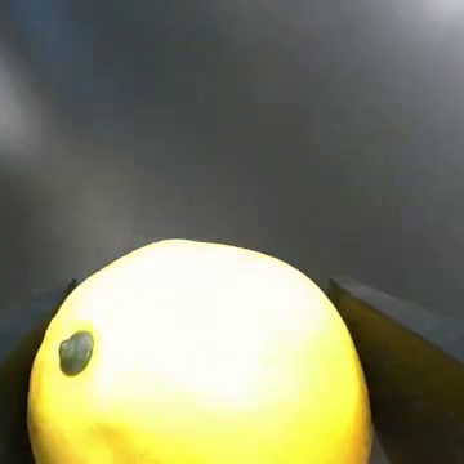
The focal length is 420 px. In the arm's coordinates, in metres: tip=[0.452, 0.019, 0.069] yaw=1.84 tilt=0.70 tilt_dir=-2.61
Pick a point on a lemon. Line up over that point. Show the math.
Lemon: pixel (200, 355)
Going straight down, the gripper lands at: (215, 302)
Offset right in the picture ≈ 0.002 m
Offset up in the picture ≈ -0.014 m
Picture right, in the arm's axes = (cos(yaw), sin(yaw)) = (cos(1.84), sin(1.84)) = (-0.266, 0.964)
Picture up, in the arm's axes = (-sin(yaw), cos(yaw)) = (-0.964, -0.266)
Move = offset right × picture right + offset up × picture up = 0.002 × (-0.266, 0.964) + (-0.014) × (-0.964, -0.266) = (0.013, 0.006) m
Goal = tip + move = (0.452, 0.019) + (0.013, 0.006) = (0.465, 0.025) m
Length of the move = √(0.013² + 0.006²) = 0.014 m
Lined up to begin with (within 0.02 m)? 0.014 < 0.02, so yes
